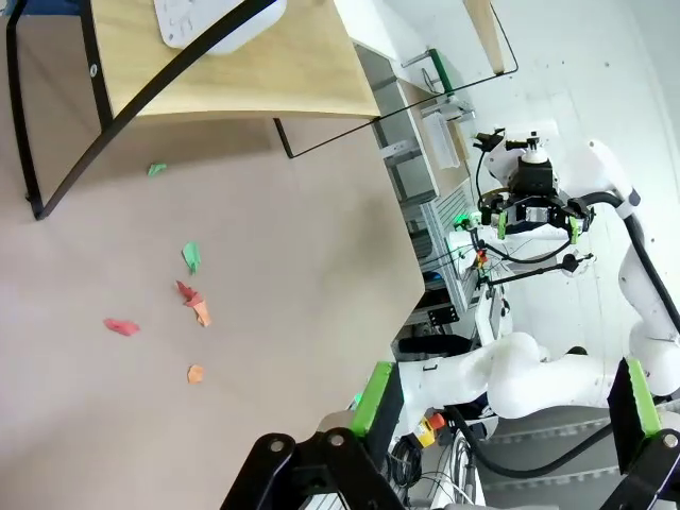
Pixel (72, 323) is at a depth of 30cm.
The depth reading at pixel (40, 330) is 26cm.
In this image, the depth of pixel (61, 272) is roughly 30cm.
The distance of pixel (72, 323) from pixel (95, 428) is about 10cm.
